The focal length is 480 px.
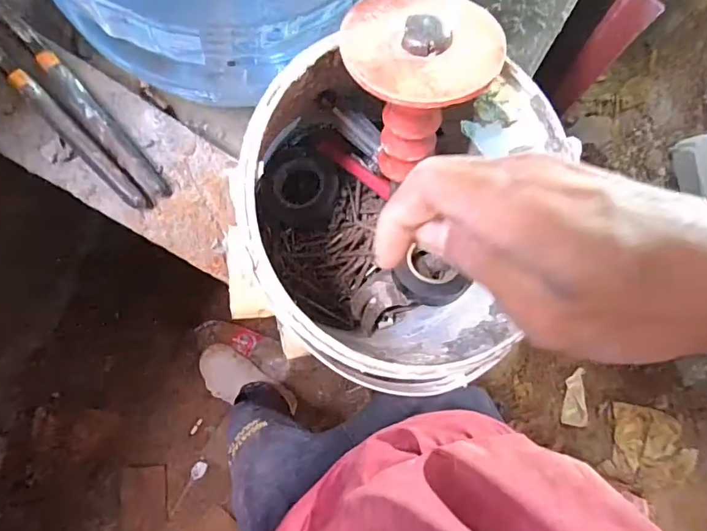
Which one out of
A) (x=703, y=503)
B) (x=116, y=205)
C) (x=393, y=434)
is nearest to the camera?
(x=116, y=205)

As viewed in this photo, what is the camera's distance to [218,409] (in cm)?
136.1

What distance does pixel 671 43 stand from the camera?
153.9cm

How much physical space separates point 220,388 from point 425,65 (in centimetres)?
120.7

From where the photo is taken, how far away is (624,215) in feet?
0.543

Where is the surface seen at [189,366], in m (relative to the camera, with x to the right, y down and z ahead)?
(-0.453, 0.278, 1.352)

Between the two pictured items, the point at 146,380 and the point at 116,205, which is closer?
the point at 116,205

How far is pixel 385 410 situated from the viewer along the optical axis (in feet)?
2.168

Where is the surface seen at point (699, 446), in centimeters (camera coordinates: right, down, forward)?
(115.0, 60.1, 158.1)

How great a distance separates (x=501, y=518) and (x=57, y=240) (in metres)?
1.212

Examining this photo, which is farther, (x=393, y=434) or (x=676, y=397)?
(x=676, y=397)

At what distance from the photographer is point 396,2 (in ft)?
0.789

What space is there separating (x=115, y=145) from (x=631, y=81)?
156.2cm

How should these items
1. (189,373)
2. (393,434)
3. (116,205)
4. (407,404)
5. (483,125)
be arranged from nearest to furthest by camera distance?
(483,125)
(116,205)
(393,434)
(407,404)
(189,373)

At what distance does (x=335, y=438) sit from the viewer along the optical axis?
65.6cm

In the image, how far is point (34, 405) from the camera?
1.204m

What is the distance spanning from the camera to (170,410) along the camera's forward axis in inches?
52.54

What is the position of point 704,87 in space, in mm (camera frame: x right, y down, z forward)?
(1144, -579, 1553)

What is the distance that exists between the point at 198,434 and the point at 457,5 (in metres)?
1.322

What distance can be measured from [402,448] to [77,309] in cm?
103.1

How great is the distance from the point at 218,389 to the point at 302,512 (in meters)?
0.802

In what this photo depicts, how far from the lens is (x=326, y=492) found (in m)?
0.542

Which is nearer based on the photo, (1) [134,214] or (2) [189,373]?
(1) [134,214]
